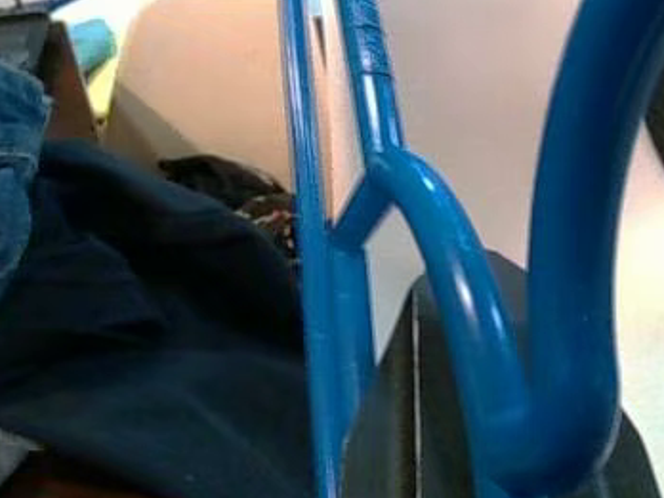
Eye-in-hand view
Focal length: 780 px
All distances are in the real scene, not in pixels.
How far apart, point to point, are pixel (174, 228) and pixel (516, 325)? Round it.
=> Roughly 32 centimeters in a straight line.
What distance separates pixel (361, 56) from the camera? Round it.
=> It's roughly 12 centimeters from the lens.
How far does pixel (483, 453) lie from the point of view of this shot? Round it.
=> Pixel (483, 453) sits about 7 centimeters away.
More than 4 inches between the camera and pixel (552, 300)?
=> no
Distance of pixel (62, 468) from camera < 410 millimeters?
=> yes
